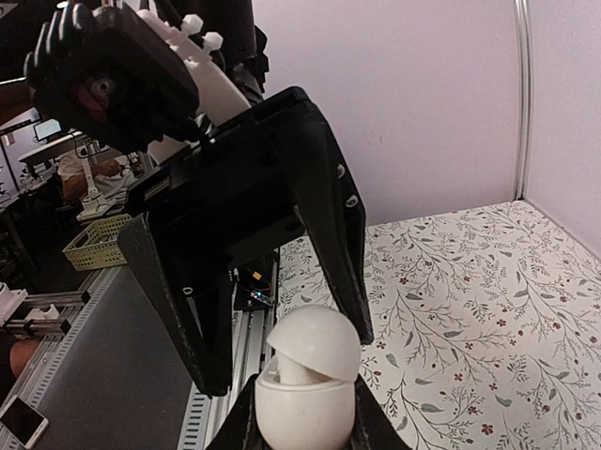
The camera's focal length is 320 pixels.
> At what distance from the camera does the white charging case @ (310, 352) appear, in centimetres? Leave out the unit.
6.6
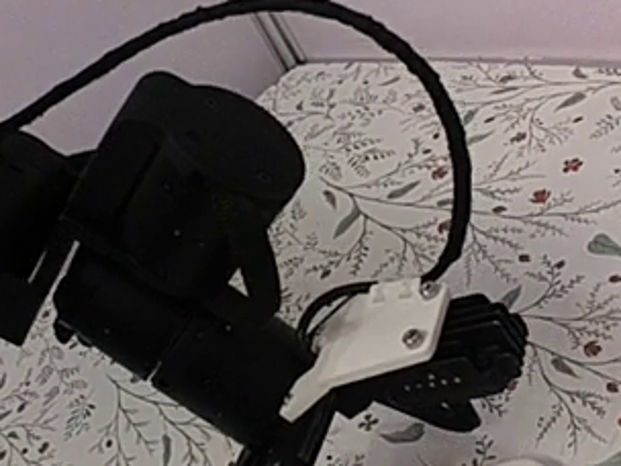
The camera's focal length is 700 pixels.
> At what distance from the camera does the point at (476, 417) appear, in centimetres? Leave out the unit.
35.0
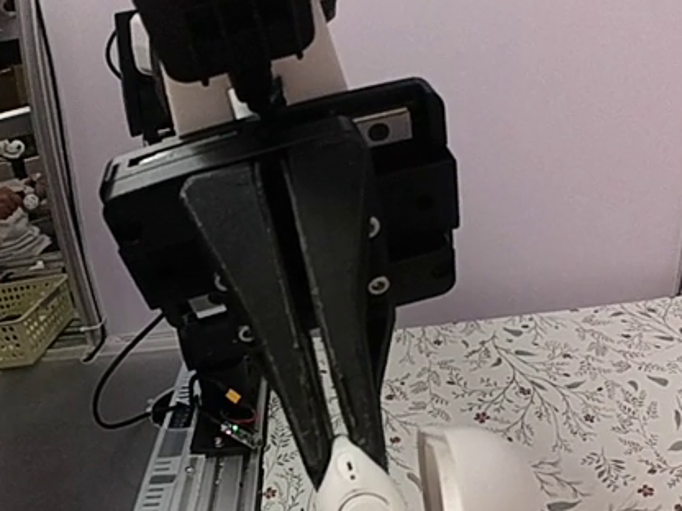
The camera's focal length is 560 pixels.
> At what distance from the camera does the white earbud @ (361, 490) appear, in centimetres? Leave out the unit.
8.6
